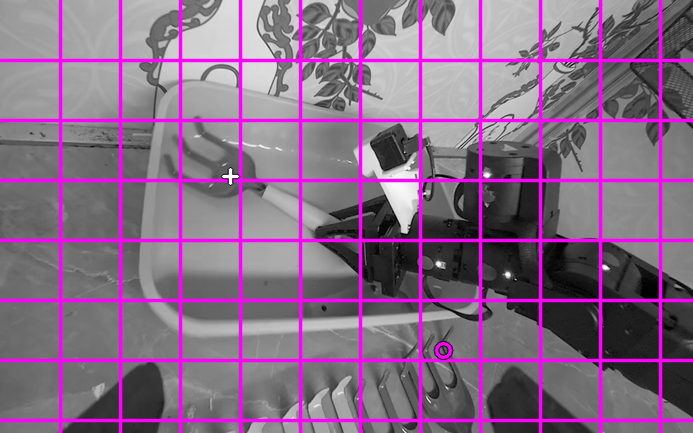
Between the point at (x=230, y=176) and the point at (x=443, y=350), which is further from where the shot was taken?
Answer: the point at (x=443, y=350)
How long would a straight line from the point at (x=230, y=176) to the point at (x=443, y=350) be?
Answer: ~31.3 cm
